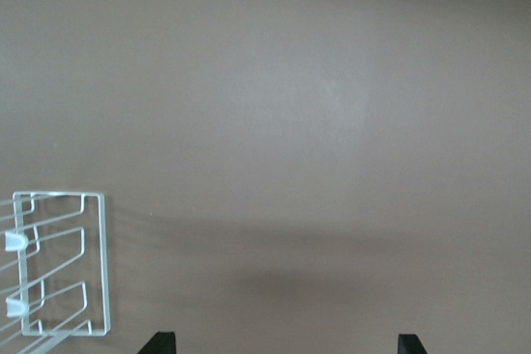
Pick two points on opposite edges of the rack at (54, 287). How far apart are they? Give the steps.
Actual size ≈ 23.9 cm
Edge pixels: (55, 191), (55, 346)
Size in pixels = 346 - 191 = 155 px
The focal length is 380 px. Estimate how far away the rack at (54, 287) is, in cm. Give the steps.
Depth = focal length * actual size / size in pixels = 380 * 23.9 / 155 = 58.6 cm
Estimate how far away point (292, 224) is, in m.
0.588
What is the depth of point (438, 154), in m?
0.576
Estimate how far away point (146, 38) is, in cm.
55.1
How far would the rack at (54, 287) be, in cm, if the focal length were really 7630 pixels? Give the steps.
Depth = focal length * actual size / size in pixels = 7630 * 23.9 / 155 = 1176.5 cm
